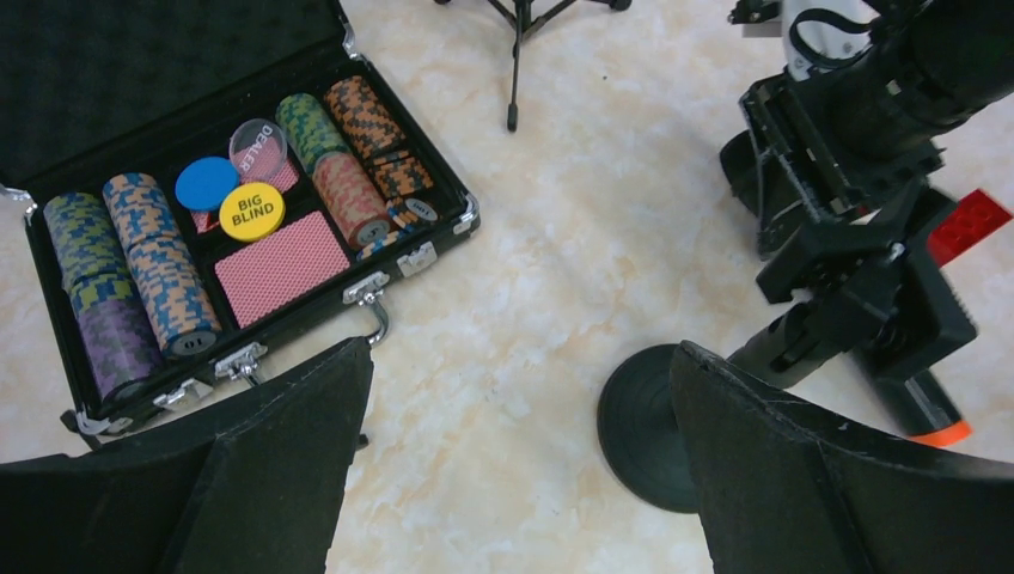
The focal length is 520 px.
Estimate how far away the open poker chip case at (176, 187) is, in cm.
39.4
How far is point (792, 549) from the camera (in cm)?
8.1
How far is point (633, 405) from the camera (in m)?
0.341
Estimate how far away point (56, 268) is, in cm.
37.7
